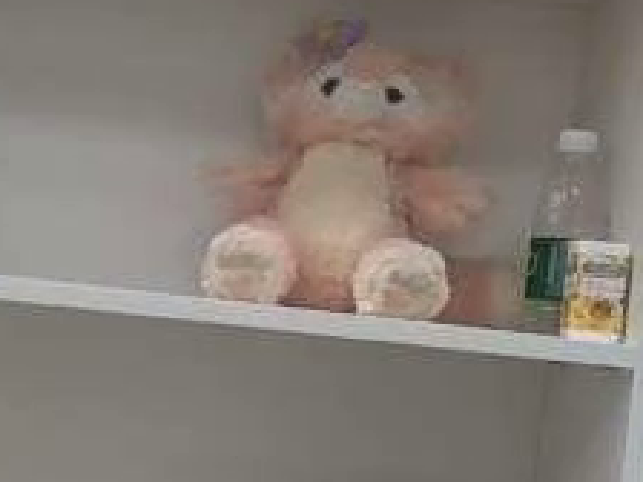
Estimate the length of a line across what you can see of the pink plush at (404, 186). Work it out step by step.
True size ≈ 19.6 cm
Opposite edges: (267, 156), (486, 204)
Size in the image = √((486 - 267)² + (204 - 156)²) = 224 px
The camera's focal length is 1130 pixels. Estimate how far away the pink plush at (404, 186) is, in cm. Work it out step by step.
Depth = focal length · true size / size in the image = 1130 · 19.6 / 224 = 98.9 cm
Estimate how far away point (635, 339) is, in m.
0.865
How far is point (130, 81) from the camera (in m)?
1.086
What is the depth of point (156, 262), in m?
1.094
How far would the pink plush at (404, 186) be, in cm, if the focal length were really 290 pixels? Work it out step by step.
Depth = focal length · true size / size in the image = 290 · 19.6 / 224 = 25.4 cm
